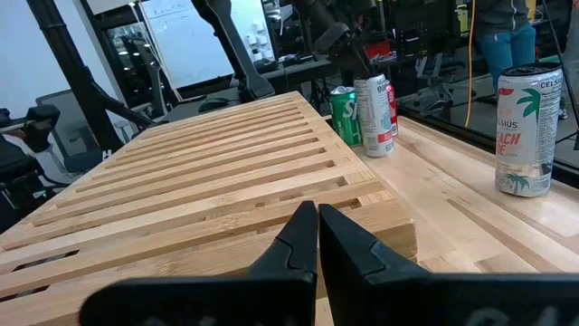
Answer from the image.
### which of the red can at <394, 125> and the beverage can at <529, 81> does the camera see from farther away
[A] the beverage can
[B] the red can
[B] the red can

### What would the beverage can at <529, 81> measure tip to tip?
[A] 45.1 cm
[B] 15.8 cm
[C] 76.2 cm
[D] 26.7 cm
[B] 15.8 cm

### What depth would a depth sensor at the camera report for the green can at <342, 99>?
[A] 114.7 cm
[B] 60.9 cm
[B] 60.9 cm

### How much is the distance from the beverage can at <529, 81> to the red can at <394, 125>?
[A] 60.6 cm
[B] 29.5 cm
[B] 29.5 cm

